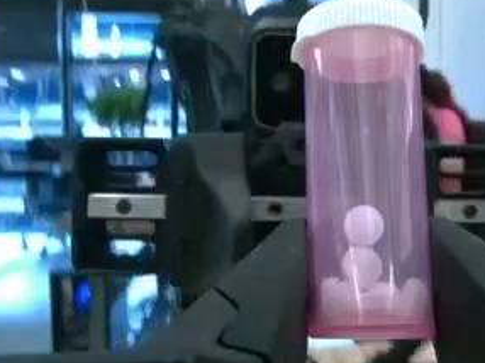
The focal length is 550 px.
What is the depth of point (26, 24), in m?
4.05
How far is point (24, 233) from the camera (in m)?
3.87
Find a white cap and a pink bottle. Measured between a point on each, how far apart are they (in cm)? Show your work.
White cap: pixel (336, 14), depth ≈ 10.3 cm
Pink bottle: pixel (356, 51), depth ≈ 10.3 cm
Offset in the image plane ≈ 0.8 cm
Depth offset = 10.3 − 10.3 = 0.0 cm
Total distance = √(offset in the image plane² + depth offset²) = √(0.8² + 0.0²) = 0.8 cm
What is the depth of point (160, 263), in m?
0.22
